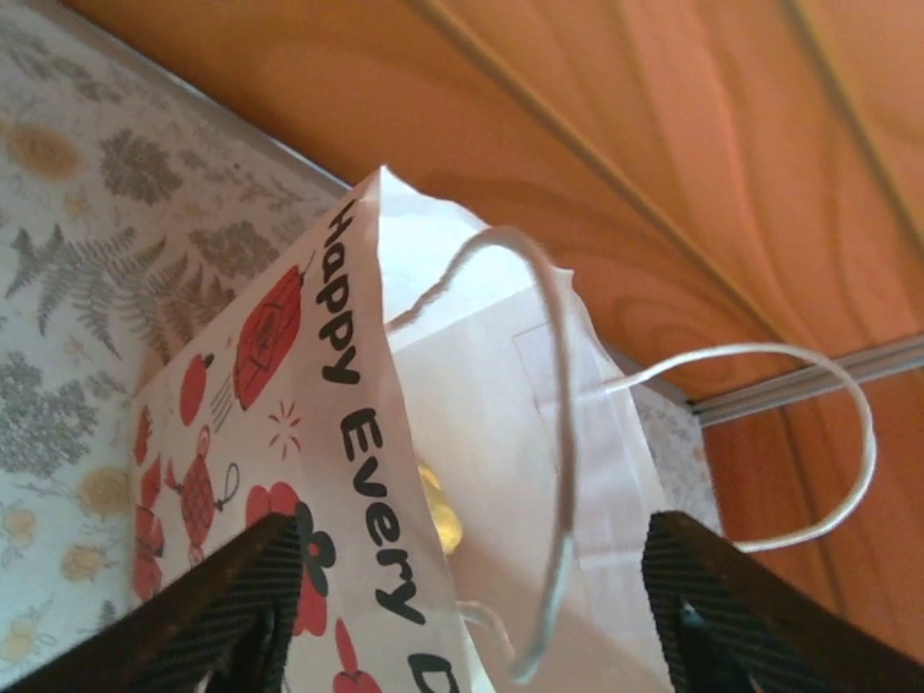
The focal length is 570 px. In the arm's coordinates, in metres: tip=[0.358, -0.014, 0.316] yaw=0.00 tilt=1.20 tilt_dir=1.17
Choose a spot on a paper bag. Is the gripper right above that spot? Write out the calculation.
Paper bag: at (275, 415)
Where the gripper would land: (42, 645)
Gap right in the picture ~ 0.006 m
Gap up in the picture ~ 0.059 m
Picture right, in the arm's axes = (cos(yaw), sin(yaw)) = (cos(0.00), sin(0.00)) = (1.000, 0.000)
Picture up, in the arm's axes = (-sin(yaw), cos(yaw)) = (0.000, 1.000)
Move = gap right * picture right + gap up * picture up = 0.006 * (1.000, 0.000) + 0.059 * (0.000, 1.000) = (0.006, 0.059) m
New position = tip + move = (0.358, -0.014) + (0.006, 0.059) = (0.364, 0.045) m
Distance to move = sqrt(0.006**2 + 0.059**2) = 0.059 m
Lined up (within 0.02 m)? 0.059 >= 0.02, so no
